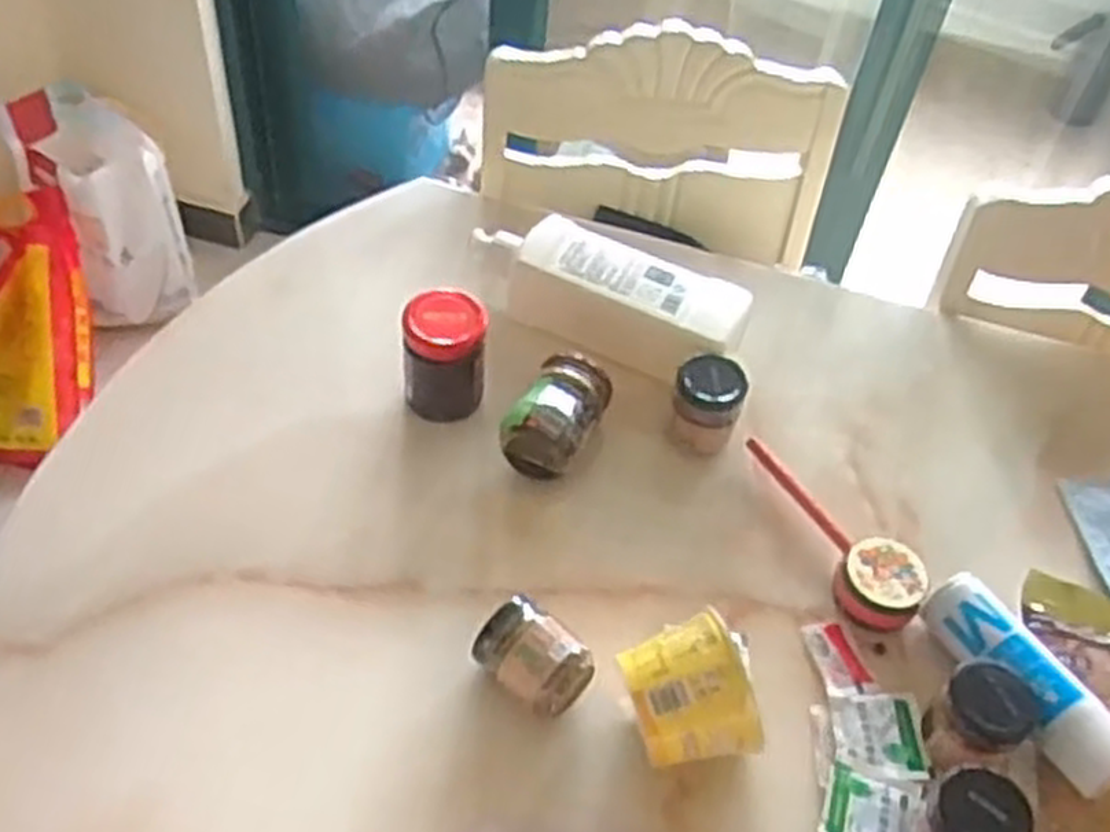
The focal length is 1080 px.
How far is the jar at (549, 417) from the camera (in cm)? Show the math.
Opposite edges: (595, 364), (517, 471)
Physical size ≈ 11.0 cm
Size in the image = √((595 - 517)² + (471 - 364)²) = 132 px
Distance = focal length · physical size / size in the image = 1080 · 11.0 / 132 = 90.0 cm
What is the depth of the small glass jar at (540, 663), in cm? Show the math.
Opposite edges: (487, 618), (580, 695)
Physical size ≈ 8.4 cm
Size in the image = √((580 - 487)² + (695 - 618)²) = 121 px
Distance = focal length · physical size / size in the image = 1080 · 8.4 / 121 = 75.0 cm
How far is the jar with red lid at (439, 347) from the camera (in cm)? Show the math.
Opposite edges: (444, 288), (444, 422)
Physical size ≈ 11.2 cm
Size in the image = 422 - 288 = 134 px
Distance = focal length · physical size / size in the image = 1080 · 11.2 / 134 = 90.3 cm
